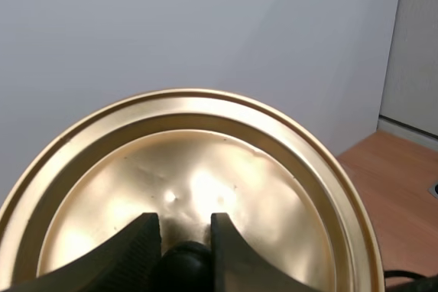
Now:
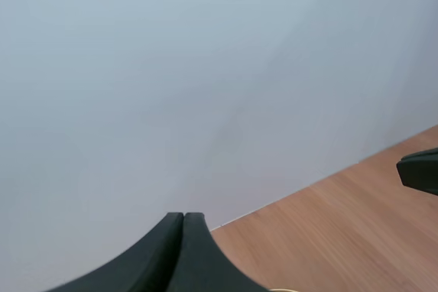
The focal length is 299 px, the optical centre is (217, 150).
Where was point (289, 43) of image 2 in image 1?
[232, 72]
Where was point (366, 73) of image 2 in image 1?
[306, 94]
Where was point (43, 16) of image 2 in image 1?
out of view
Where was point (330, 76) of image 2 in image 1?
[274, 101]
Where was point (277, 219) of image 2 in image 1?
hidden
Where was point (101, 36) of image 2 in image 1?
[13, 80]
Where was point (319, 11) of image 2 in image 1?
[261, 38]
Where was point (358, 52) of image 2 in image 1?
[299, 75]
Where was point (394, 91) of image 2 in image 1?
[332, 108]
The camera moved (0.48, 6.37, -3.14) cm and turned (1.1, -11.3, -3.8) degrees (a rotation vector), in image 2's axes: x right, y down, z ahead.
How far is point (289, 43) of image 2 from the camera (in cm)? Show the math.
Same point in image 1: (232, 72)
Lens distortion: small
Without the rotation = (232, 72) rotated by (-1.1, 11.3, 3.8) degrees = (297, 79)
Disparity in y = 79 - 43 = 36 px
Pixels from centre = 79 - 150 = -71 px
Depth = (focal length · move down - pixels from centre · move ahead) / disparity = (299 · 6.37 - (-71) · (-3.14)) / 36 = (1904.63 - 222.94) / 36 = 1681.69 / 36 = 46.7 cm
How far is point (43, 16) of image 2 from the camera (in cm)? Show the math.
Same point in image 1: out of view, so can't triangulate
Estimated depth ≈ 32.9 cm
